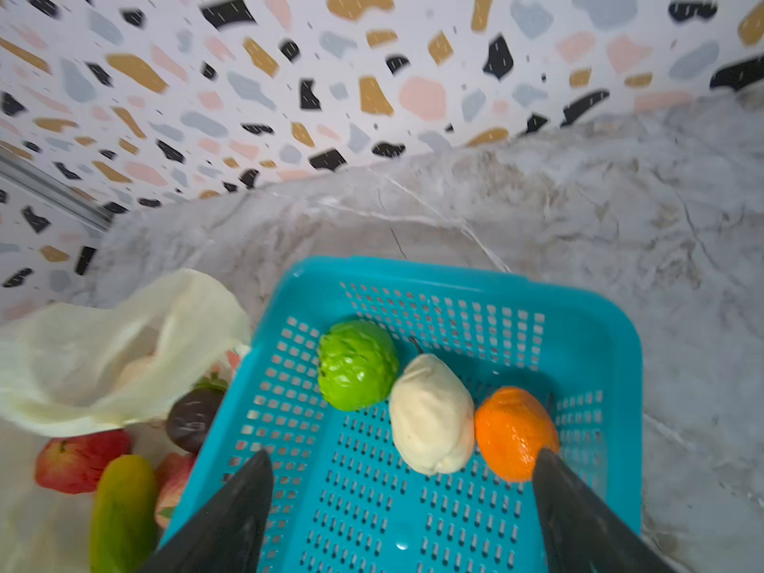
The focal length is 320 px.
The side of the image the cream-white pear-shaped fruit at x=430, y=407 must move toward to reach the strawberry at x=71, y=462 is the left.
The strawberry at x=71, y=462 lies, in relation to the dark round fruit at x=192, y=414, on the left side of it in the image.
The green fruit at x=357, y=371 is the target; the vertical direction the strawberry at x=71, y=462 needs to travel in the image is up.
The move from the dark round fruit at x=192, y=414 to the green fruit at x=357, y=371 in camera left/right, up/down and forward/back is 169 mm right, 53 mm up and 51 mm back.
